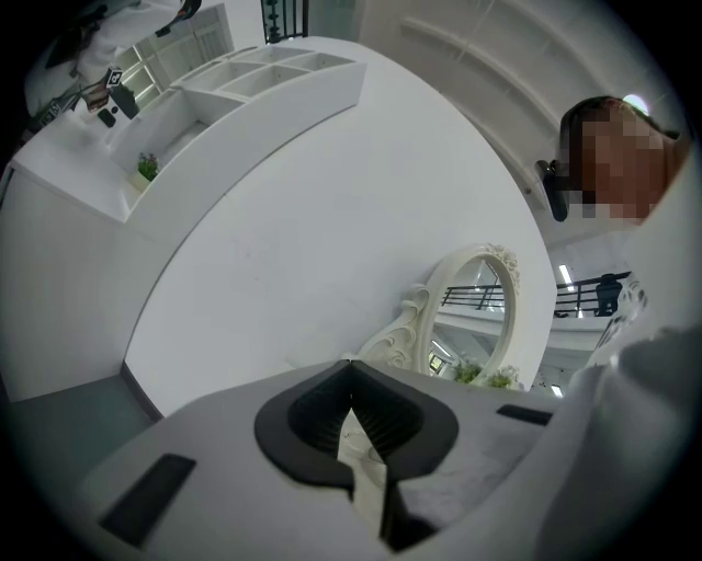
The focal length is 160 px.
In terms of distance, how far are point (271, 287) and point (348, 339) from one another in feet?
0.947

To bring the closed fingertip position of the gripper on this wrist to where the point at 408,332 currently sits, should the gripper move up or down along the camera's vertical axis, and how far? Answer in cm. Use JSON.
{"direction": "down", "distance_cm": 9.7}

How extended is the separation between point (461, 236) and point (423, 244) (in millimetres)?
206

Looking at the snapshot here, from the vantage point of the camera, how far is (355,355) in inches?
17.42

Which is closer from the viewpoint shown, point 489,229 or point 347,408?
point 347,408

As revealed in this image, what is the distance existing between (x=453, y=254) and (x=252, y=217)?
0.715m

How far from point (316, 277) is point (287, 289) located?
0.096 meters

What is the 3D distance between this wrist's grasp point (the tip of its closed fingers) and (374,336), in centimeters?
37.0

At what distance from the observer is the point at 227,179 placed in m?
0.468

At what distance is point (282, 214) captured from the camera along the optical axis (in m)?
0.523

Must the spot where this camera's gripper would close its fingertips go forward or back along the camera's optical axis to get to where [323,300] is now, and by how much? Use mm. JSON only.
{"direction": "forward", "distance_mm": 395}

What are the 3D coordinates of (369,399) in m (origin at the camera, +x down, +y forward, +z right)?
(0.070, 0.085, 0.012)

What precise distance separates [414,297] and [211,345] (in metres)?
0.671

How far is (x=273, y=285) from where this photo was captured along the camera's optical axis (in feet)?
1.610

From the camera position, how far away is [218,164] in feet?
1.290

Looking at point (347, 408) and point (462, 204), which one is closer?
point (347, 408)

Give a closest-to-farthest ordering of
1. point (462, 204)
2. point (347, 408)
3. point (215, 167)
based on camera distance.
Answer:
point (347, 408) → point (215, 167) → point (462, 204)

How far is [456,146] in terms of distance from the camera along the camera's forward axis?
0.707m

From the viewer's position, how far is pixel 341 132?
1.987ft

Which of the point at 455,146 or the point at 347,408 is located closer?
the point at 347,408

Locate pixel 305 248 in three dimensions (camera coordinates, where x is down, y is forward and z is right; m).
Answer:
(-0.103, 0.519, -0.141)

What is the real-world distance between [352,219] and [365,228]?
0.055m

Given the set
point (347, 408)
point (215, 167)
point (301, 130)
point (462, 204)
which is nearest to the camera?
point (347, 408)

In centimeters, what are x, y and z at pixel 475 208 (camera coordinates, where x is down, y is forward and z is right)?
(-34.5, 64.8, 60.8)

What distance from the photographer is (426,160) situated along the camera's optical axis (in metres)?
0.643

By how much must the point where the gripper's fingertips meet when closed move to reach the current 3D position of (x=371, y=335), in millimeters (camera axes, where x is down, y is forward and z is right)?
(125, 400, 62)

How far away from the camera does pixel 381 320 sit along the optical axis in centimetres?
52.0
